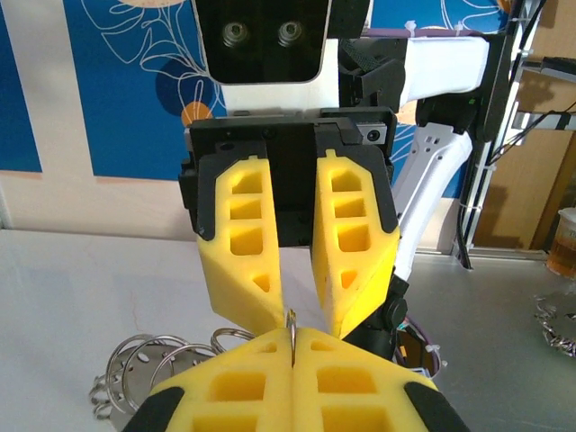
Question: Is it pixel (1, 260) or pixel (500, 218) that's closer to the camera? Reply in plain English.
Answer: Pixel (1, 260) is the nearer one.

Question: Checking: how far is pixel (184, 81) from my camera right now? I need it in cm. Reply in plain English.
Answer: 66.7 centimetres, roughly.

Question: What's the depth to pixel (103, 224)? I need it in cm. Reply in plain English.
Answer: The camera is 79.1 centimetres from pixel (103, 224).

Question: need distance pixel (335, 274) to pixel (500, 218)
I need it in cm. Reply in plain English.
Answer: Just about 102.2 centimetres.

